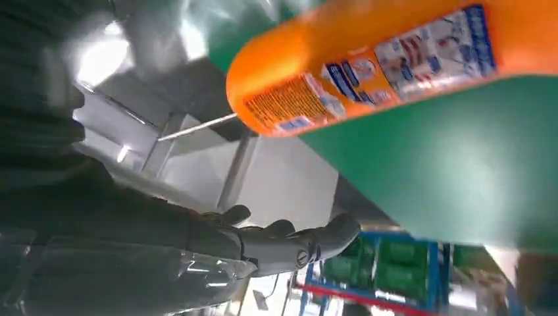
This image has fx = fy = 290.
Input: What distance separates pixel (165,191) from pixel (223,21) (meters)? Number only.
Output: 0.711
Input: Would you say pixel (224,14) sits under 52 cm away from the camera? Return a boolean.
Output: True
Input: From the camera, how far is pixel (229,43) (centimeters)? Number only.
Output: 24.8
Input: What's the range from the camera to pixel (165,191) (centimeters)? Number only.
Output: 84.3
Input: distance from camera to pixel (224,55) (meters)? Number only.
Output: 0.264
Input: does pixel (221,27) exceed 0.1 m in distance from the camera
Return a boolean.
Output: True
